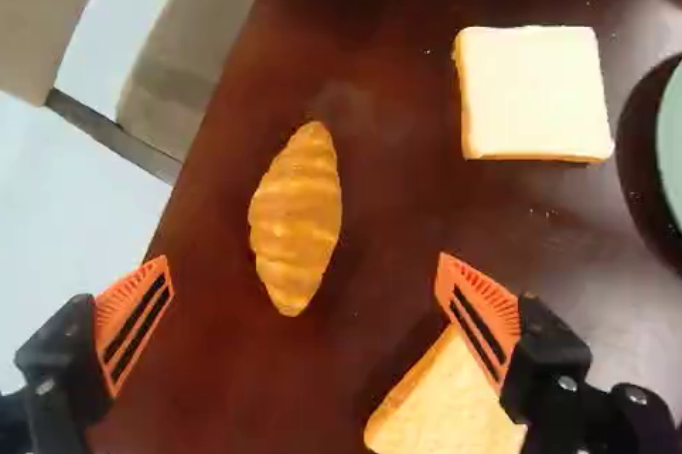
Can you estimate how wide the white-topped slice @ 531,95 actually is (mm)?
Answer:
116 millimeters
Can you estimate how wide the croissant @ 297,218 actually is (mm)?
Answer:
67 millimeters
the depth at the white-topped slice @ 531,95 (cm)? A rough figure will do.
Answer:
27 centimeters
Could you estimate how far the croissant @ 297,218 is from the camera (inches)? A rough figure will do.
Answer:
9 inches
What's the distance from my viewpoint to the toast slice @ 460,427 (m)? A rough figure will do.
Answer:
0.23 meters
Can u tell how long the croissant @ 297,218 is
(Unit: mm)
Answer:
135 millimeters
